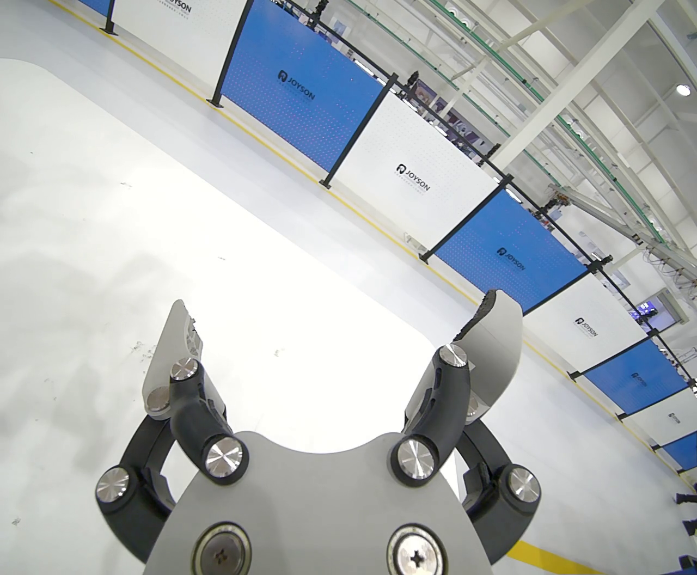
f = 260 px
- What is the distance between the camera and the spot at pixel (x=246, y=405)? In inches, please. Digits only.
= 10.5
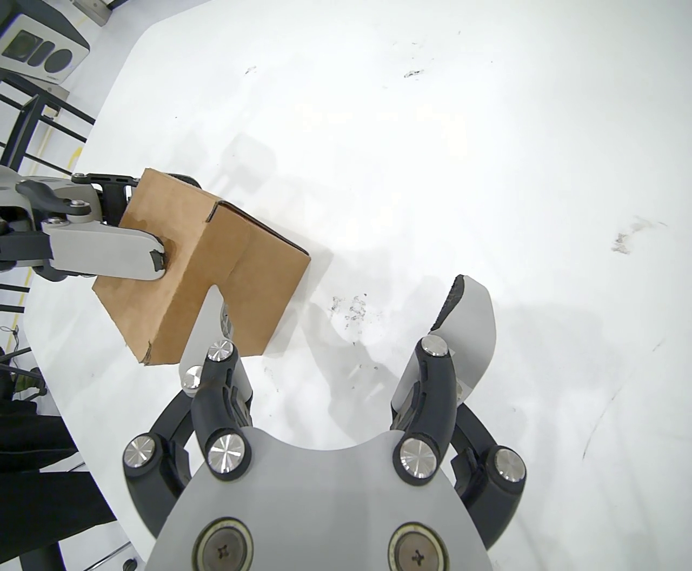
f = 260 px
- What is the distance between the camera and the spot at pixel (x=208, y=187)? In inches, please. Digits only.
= 9.8
